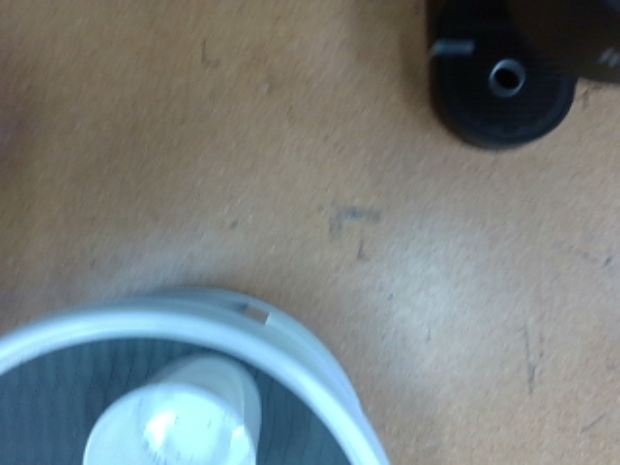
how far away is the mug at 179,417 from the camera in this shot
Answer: Along the camera's viewing axis, the mug at 179,417 is 26.2 cm out.
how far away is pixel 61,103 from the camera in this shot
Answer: Along the camera's viewing axis, pixel 61,103 is 51.3 cm out.
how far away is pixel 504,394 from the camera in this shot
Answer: Along the camera's viewing axis, pixel 504,394 is 51.3 cm out.
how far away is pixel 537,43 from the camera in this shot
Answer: Along the camera's viewing axis, pixel 537,43 is 32.1 cm out.
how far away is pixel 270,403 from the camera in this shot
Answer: Along the camera's viewing axis, pixel 270,403 is 33.4 cm out.
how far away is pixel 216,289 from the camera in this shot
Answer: Along the camera's viewing axis, pixel 216,289 is 50.5 cm out.
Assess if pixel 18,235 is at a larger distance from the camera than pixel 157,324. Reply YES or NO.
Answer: YES
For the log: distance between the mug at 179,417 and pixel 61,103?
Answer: The estimated distance from pixel 61,103 to the mug at 179,417 is 35.3 cm.
